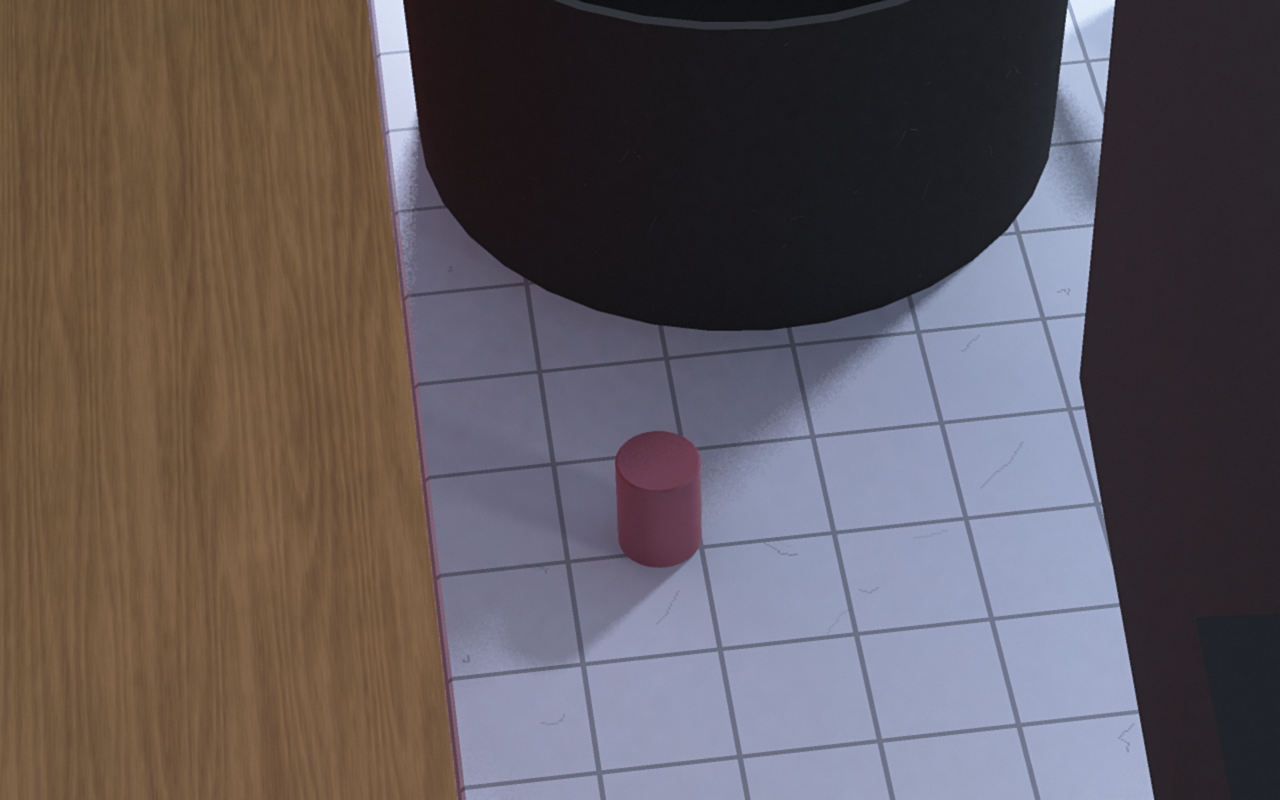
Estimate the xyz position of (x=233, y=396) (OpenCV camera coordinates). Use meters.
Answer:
(-0.229, -0.002, 2.010)

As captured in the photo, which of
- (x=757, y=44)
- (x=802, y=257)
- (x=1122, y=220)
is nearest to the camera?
(x=1122, y=220)

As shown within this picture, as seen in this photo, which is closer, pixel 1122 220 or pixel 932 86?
pixel 1122 220

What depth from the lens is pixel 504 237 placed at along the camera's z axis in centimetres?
103.5

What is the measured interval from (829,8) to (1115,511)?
312mm

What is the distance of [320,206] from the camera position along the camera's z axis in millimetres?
2118

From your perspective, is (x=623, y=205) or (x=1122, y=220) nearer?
(x=1122, y=220)

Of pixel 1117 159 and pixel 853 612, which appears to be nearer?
pixel 1117 159

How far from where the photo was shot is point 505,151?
100.7 centimetres

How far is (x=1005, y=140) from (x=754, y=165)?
85 mm

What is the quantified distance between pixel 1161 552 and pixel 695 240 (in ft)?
0.824

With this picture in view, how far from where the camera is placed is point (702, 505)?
97.7 centimetres

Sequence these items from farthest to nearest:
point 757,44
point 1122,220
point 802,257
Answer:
point 802,257, point 757,44, point 1122,220

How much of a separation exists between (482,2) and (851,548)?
179mm

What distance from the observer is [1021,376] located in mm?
1009

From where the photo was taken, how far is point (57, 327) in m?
2.051

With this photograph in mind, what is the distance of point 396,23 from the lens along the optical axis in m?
1.123

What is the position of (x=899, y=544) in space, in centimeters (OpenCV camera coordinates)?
(7.0, 3.9, 96.6)

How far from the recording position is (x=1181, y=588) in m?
0.756

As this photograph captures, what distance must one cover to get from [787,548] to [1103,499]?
0.123m

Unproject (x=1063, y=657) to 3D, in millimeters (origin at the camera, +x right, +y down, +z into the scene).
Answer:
(111, 68, 937)

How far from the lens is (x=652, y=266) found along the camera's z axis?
3.311ft

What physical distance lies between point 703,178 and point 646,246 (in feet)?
0.110
